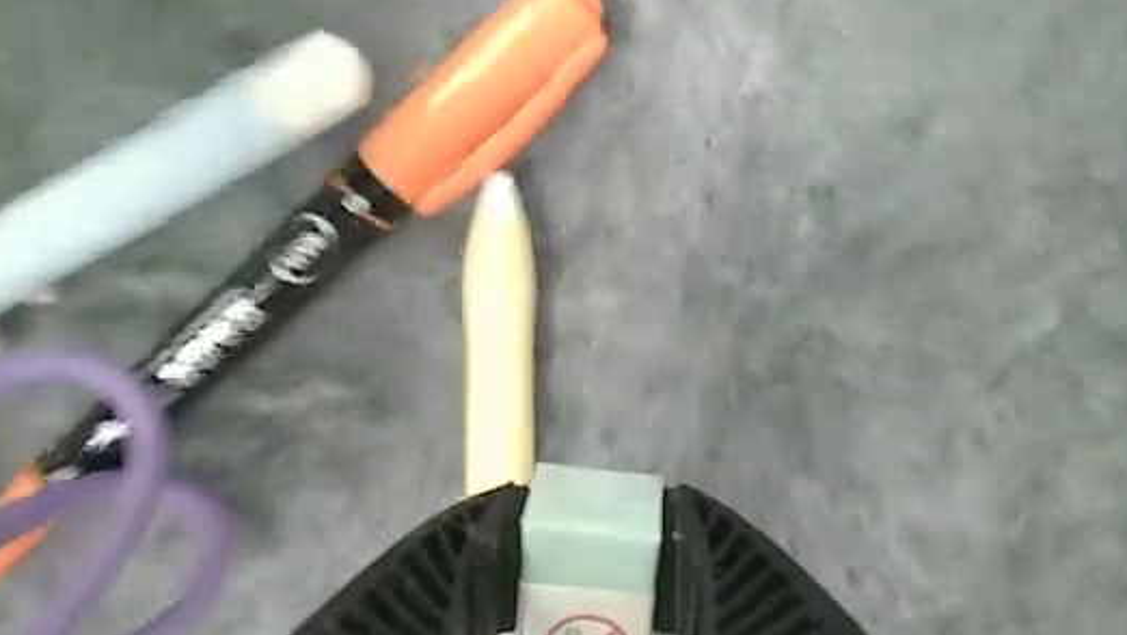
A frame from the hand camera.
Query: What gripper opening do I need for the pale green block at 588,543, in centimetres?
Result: About 1.7 cm.
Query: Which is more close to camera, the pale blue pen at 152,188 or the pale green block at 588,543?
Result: The pale green block.
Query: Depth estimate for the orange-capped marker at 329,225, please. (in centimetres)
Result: About 14.3 cm.
